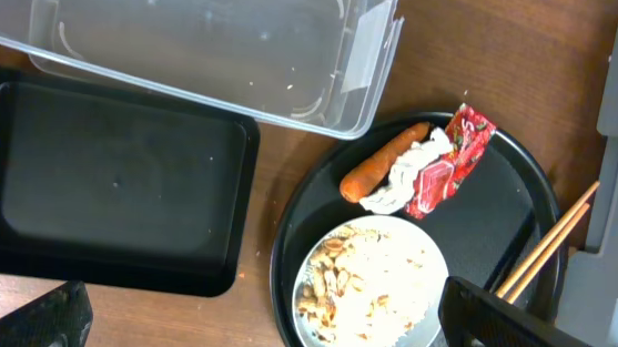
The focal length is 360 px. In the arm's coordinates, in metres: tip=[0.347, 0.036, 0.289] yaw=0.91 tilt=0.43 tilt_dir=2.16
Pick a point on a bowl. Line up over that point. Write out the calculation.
Bowl: at (408, 345)
Where the gripper would land: (227, 189)
Error right in the picture ≈ 0.214 m
Error up in the picture ≈ -0.187 m
Picture right, in the arm's axes = (cos(yaw), sin(yaw)) = (cos(0.91), sin(0.91)) = (0.614, 0.790)
Picture up, in the arm's axes = (-sin(yaw), cos(yaw)) = (-0.790, 0.614)
Move = error right × picture right + error up × picture up = 0.214 × (0.614, 0.790) + (-0.187) × (-0.790, 0.614) = (0.279, 0.054) m
Goal = tip + move = (0.347, 0.036) + (0.279, 0.054) = (0.626, 0.090) m
Distance to move = √(0.279² + 0.054²) = 0.284 m
Lined up before moving (within 0.02 m)? 0.284 ≥ 0.02, so no
